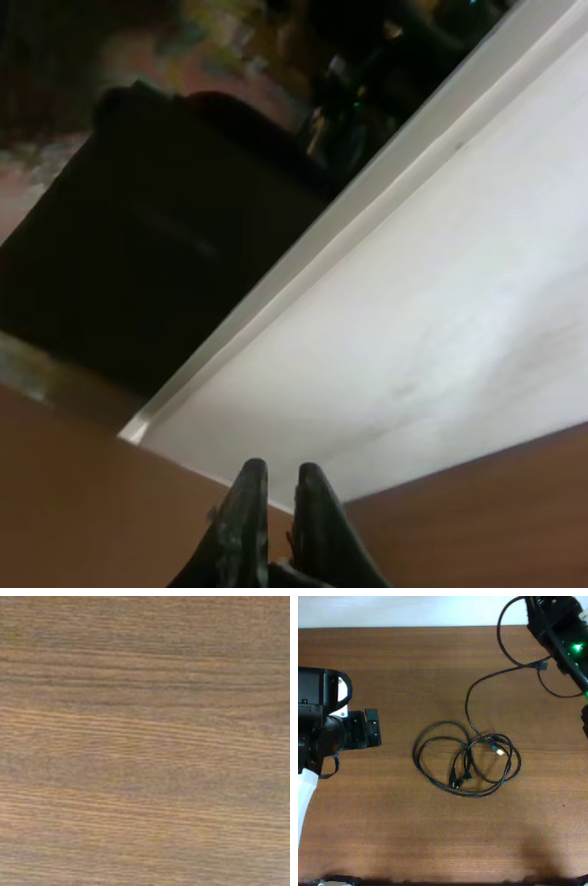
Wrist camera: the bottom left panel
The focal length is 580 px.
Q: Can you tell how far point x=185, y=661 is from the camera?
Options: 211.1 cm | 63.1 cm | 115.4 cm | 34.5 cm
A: 34.5 cm
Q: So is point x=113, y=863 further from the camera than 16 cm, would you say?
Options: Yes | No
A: Yes
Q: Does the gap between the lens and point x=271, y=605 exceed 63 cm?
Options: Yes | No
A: No
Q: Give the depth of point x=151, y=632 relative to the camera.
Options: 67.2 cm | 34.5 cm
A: 34.5 cm
